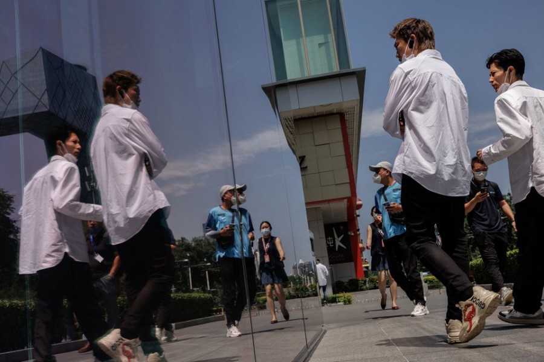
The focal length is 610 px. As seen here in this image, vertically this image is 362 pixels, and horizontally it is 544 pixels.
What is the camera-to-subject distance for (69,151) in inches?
45.0

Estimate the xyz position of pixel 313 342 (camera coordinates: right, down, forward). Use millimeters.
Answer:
(341, 1330, 4992)

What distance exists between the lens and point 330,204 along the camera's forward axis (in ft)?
82.7

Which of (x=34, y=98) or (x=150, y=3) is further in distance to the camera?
(x=150, y=3)

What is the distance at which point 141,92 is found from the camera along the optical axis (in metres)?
1.45

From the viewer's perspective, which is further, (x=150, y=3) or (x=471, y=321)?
(x=471, y=321)

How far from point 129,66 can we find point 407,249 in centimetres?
630

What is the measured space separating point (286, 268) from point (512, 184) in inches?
66.1

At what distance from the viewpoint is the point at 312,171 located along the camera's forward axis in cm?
2333

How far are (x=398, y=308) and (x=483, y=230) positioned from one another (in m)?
2.77

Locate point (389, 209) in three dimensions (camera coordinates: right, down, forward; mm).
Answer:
(1278, 306, 6598)

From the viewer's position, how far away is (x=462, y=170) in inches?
144

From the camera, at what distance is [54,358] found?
101cm

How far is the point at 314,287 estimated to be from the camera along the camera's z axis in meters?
6.27

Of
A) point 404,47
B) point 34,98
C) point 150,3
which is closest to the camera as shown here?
point 34,98

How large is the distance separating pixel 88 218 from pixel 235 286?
3.46ft

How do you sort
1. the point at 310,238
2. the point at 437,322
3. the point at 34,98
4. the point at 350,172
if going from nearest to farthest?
the point at 34,98
the point at 437,322
the point at 310,238
the point at 350,172

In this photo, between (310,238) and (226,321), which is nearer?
(226,321)

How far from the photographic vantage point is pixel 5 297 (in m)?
0.98

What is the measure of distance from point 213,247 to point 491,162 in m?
2.81

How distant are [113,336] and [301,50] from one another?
20.3 m

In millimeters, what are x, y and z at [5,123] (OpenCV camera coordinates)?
(-477, -103, 1087)

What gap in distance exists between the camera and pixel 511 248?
2422cm
